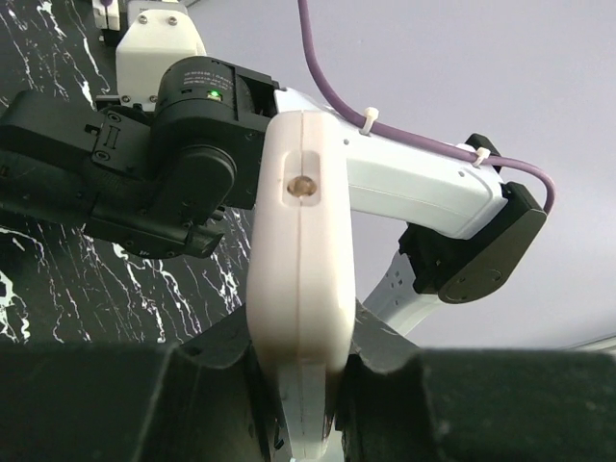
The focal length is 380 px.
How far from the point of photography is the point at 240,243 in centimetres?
64.8

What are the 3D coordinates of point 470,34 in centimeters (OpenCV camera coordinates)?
(31.9, -39.7, 73.6)

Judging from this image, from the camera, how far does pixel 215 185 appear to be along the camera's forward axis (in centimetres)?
20.2

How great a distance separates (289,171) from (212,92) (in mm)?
144

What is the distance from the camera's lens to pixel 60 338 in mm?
271

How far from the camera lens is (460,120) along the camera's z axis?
0.762 m

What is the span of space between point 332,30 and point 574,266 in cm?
69.9

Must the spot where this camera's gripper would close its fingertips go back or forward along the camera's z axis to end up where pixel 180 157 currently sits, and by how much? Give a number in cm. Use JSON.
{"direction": "forward", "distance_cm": 3.9}

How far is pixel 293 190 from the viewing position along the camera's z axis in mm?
72

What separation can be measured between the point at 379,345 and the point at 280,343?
1.15 inches

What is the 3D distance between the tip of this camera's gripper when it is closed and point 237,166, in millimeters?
90

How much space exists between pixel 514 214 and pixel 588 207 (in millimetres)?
624

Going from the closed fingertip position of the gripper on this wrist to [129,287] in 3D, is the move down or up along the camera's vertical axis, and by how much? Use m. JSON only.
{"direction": "down", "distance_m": 0.031}

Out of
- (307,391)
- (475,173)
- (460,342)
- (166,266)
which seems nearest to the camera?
(307,391)

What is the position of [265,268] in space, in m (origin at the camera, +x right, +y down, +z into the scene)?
(-0.007, 0.006, 0.063)

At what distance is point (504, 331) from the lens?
804 mm

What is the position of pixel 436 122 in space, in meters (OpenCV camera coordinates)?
(0.262, -0.231, 0.770)

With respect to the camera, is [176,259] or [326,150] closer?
[326,150]

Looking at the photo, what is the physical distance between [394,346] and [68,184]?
209mm

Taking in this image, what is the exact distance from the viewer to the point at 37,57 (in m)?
0.357

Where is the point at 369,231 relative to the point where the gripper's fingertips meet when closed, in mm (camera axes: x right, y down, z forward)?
(133, -26, 676)

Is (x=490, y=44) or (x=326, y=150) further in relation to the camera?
(x=490, y=44)

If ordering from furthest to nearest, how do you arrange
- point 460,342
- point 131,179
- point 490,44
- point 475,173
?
point 460,342 → point 490,44 → point 475,173 → point 131,179

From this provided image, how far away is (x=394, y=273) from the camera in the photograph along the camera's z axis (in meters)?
0.398

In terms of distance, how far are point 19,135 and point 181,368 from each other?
207mm

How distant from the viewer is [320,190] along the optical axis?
72mm
